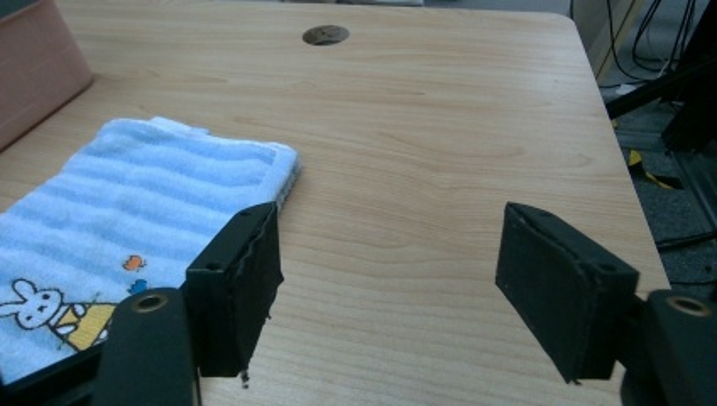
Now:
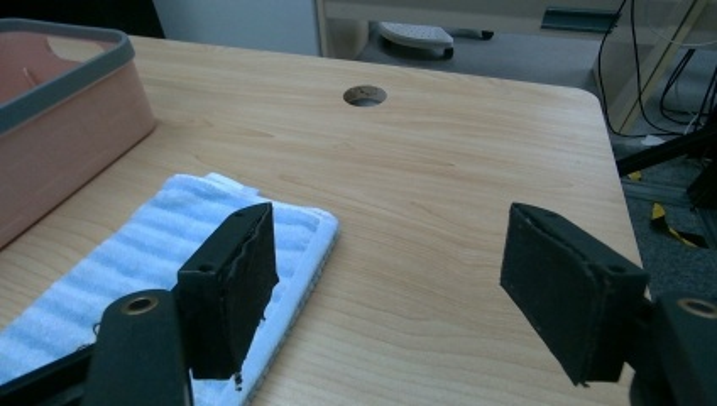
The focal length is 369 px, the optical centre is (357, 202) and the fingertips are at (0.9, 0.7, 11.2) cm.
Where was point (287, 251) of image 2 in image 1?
[240, 187]
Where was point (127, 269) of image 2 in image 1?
[55, 221]
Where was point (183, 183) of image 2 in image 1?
[120, 127]
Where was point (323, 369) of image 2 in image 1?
[288, 307]
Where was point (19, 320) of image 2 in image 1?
out of view
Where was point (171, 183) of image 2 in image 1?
[107, 129]
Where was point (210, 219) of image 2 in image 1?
[153, 162]
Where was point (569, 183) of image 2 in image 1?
[547, 102]
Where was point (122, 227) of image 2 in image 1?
[50, 179]
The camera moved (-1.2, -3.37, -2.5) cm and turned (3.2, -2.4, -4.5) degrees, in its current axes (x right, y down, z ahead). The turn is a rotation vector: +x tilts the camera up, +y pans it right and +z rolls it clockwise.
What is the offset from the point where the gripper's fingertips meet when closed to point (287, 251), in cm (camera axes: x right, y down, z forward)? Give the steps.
Match in image 1: (240, 187)
Lens distortion: small
Without the rotation = (240, 187) rotated by (-3.2, 2.4, 4.5) degrees = (258, 199)
Disparity in y = 199 - 251 = -52 px
Pixels from centre = 199 - 202 = -3 px
Depth = (focal length * move down - pixels from centre * move ahead) / disparity = (369 * (-3.37) - (-3) * (-2.5)) / (-52) = (-1243.53 - 7.5) / (-52) = -1251.03 / (-52) = 24.1 cm
Right of the camera = (x - centre x) * depth / focal length = (287 - 357) * 24.1 / 369 = -4.6 cm
Down from the camera = (y - centre y) * depth / focal length = (251 - 202) * 24.1 / 369 = 3.2 cm
Offset = (right, down, depth) - fingertips = (-4.6, 3.2, 24.1) - (0.9, 0.7, 11.2) = (-5.5, 2.5, 12.9) cm
Is that point where the fingertips would close? no
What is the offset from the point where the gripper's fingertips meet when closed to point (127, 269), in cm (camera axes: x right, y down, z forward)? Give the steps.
Match in image 1: (55, 221)
Lens distortion: small
Without the rotation = (55, 221) rotated by (-3.2, 2.4, 4.5) degrees = (78, 218)
Disparity in y = 218 - 269 = -51 px
Pixels from centre = 218 - 202 = 16 px
Depth = (focal length * move down - pixels from centre * move ahead) / disparity = (369 * (-3.37) - 16 * (-2.5)) / (-51) = (-1243.53 - (-40)) / (-51) = -1203.53 / (-51) = 23.6 cm
Right of the camera ≈ -14.9 cm
Down from the camera ≈ 4.3 cm
Offset = (right, down, depth) - fingertips = (-14.9, 4.3, 23.6) - (0.9, 0.7, 11.2) = (-15.8, 3.6, 12.4) cm
Is that point where the fingertips would close? no
